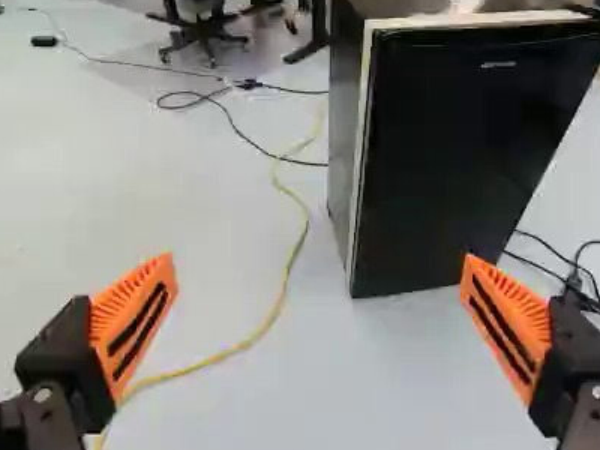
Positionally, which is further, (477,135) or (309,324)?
(309,324)

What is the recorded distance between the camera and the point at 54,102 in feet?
6.98

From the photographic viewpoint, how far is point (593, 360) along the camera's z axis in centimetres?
11.1

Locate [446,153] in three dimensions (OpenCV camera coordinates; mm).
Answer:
(322, -156, 758)

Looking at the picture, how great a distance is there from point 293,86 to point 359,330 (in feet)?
5.35

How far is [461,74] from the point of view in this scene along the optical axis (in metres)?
0.62

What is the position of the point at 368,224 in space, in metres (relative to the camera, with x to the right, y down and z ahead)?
(0.173, -0.003, 0.900)

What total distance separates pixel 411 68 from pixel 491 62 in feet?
0.51

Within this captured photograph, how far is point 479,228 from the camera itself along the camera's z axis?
3.190 ft

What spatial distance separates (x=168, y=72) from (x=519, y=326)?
8.721 ft

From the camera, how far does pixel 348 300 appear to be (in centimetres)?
113.7

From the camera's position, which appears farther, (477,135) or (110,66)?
(110,66)

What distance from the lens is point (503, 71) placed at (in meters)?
0.63

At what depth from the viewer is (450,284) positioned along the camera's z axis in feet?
3.79

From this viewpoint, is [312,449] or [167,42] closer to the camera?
[312,449]

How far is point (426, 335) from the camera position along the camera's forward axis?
1.05 meters

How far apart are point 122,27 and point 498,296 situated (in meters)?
3.76

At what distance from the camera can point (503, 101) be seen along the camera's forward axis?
0.68m

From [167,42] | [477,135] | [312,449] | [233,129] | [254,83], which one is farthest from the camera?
[167,42]

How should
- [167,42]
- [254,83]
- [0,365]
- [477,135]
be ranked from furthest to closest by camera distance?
[167,42] > [254,83] > [0,365] > [477,135]

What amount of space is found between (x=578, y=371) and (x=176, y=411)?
1016 mm

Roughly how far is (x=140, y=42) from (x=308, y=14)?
1.45 meters

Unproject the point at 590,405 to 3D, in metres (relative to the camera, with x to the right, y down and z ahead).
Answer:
(0.083, 0.052, 0.102)
